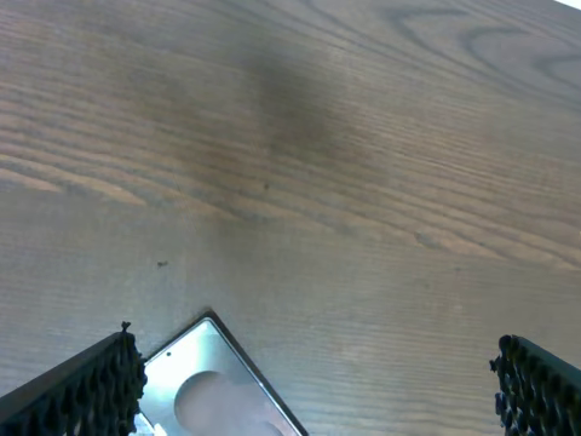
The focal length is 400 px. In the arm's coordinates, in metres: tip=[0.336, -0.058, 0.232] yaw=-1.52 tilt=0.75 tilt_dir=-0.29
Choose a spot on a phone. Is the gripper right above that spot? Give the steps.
Phone: at (210, 394)
Where the gripper would land: (240, 328)
Error right in the picture ~ -0.021 m
Error up in the picture ~ -0.050 m
Picture right, in the arm's axes = (cos(yaw), sin(yaw)) = (cos(-1.52), sin(-1.52)) = (0.051, -0.999)
Picture up, in the arm's axes = (-sin(yaw), cos(yaw)) = (0.999, 0.051)
Move = error right * picture right + error up * picture up = -0.021 * (0.051, -0.999) + (-0.050) * (0.999, 0.051) = (-0.051, 0.018) m
New position = tip + move = (0.336, -0.058) + (-0.051, 0.018) = (0.285, -0.040) m
Distance to move = sqrt((-0.051)**2 + 0.018**2) = 0.054 m
Lined up (within 0.02 m)? 0.054 >= 0.02, so no
